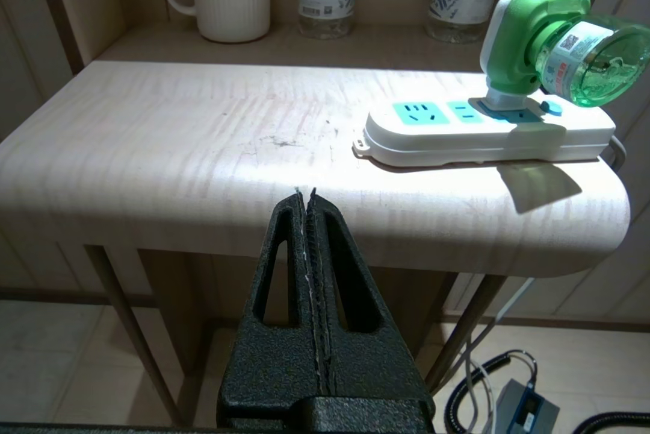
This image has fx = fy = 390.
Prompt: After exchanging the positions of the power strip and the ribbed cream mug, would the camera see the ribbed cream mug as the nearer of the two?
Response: Yes.

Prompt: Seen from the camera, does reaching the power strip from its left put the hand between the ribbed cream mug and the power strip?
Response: Yes.

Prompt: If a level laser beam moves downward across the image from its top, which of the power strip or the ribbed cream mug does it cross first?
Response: The ribbed cream mug.

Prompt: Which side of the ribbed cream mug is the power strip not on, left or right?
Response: Left.

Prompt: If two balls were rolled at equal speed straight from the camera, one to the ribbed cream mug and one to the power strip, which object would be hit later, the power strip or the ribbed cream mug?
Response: The ribbed cream mug.

